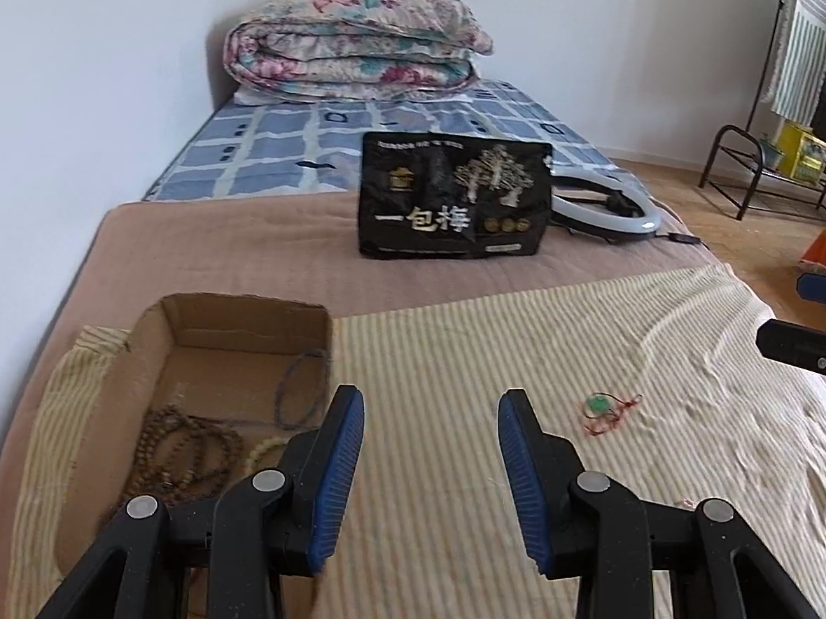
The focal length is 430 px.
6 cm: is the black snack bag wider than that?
yes
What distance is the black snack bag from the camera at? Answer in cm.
49
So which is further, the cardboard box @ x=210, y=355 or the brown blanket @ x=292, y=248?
brown blanket
